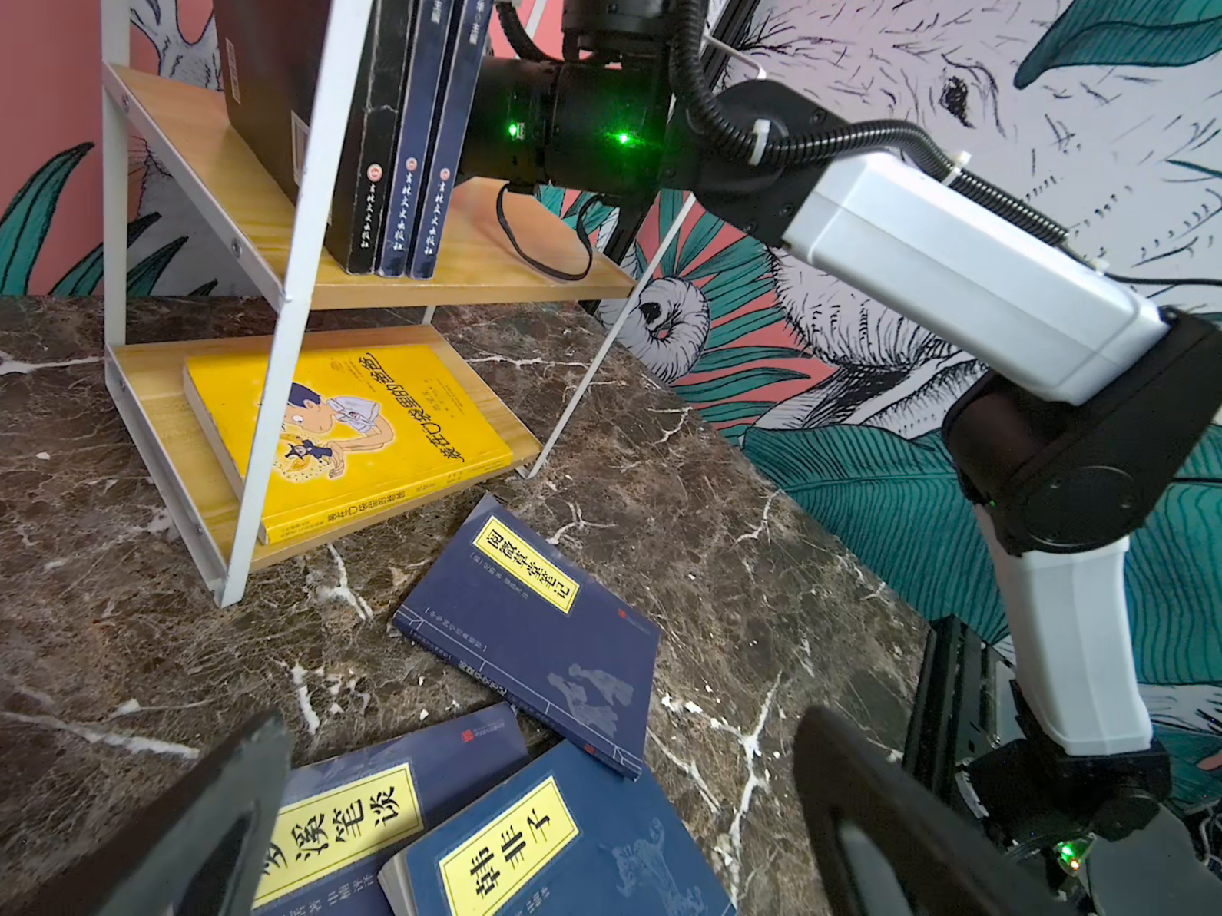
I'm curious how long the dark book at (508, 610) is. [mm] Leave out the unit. 184
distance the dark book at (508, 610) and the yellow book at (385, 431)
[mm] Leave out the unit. 160
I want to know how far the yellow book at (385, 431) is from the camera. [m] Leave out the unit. 0.406
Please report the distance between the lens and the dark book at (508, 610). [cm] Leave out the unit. 38.7
